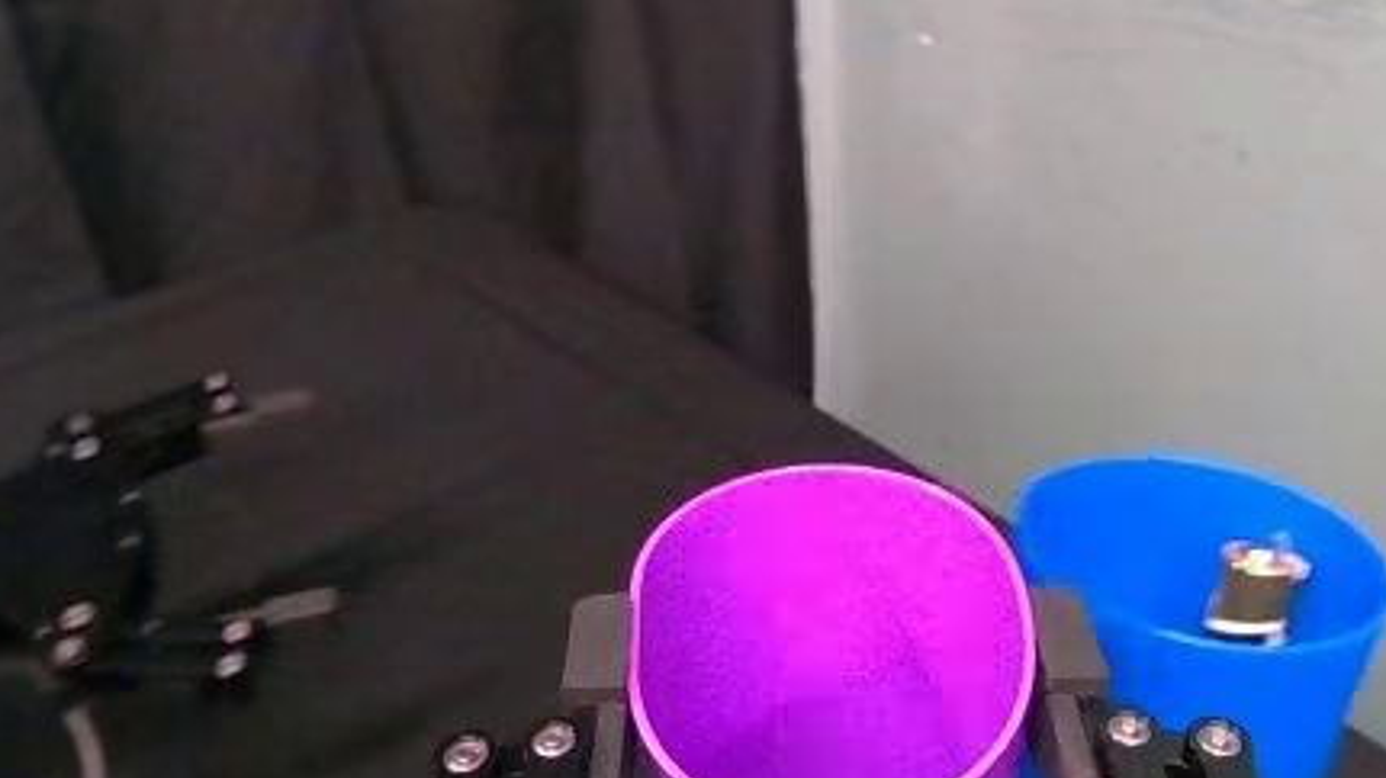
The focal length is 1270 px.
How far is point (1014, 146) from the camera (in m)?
0.842
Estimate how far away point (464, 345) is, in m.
0.692
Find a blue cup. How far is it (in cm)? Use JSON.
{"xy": [1117, 532], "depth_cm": 24.8}
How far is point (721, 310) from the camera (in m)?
1.005
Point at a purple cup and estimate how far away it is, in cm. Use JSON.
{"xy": [834, 631], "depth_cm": 17.5}
